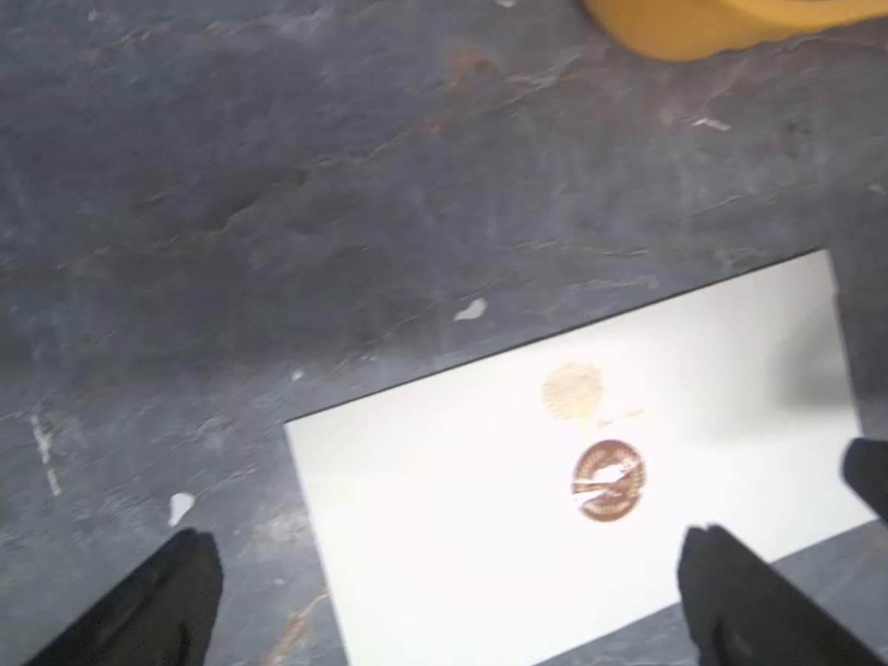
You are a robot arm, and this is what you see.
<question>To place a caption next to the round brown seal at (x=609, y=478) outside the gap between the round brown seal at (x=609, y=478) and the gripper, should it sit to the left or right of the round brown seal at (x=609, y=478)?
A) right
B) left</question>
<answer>A)</answer>
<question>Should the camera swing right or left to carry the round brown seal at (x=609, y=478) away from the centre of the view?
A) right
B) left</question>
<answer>B)</answer>
